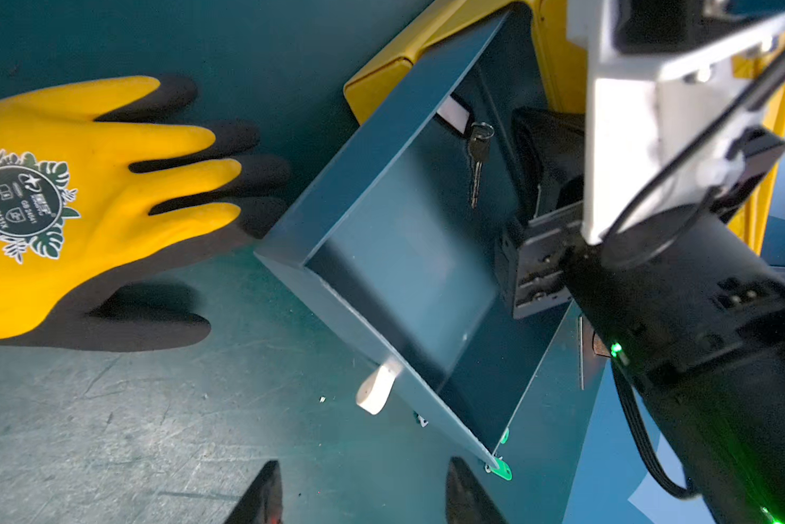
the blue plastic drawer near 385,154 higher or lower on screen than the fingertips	Higher.
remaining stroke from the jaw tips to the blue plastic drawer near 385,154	8.6 cm.
